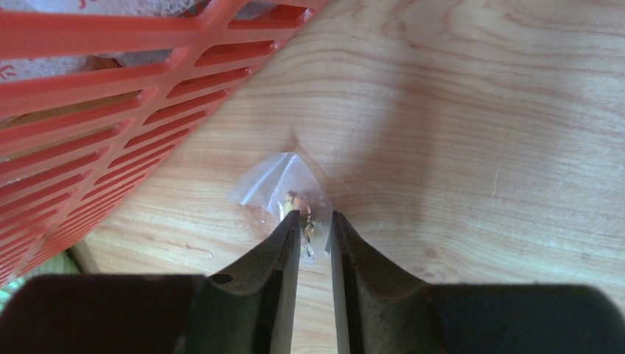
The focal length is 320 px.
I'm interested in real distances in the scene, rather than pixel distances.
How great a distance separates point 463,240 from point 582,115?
0.060 m

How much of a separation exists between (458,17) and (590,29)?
0.120 ft

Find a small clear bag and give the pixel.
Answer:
(284,184)

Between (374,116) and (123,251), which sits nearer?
(374,116)

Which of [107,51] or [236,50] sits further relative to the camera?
[236,50]

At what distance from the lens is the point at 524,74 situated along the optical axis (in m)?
0.102

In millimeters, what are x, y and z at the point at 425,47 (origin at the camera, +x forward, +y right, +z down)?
(111, 38, -47)

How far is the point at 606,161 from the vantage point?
0.101 meters

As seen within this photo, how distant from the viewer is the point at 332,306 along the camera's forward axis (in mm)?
175

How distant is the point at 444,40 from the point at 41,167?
121 mm

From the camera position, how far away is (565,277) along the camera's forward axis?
0.119m

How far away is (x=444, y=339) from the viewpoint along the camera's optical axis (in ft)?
0.097

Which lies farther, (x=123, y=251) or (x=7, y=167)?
(x=123, y=251)

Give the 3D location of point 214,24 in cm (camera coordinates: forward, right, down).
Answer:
(7.0, -2.3, -3.4)

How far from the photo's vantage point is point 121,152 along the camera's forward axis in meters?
0.104

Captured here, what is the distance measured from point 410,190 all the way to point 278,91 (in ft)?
0.236

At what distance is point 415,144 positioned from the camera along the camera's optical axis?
12.5 cm

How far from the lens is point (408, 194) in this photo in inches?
5.26
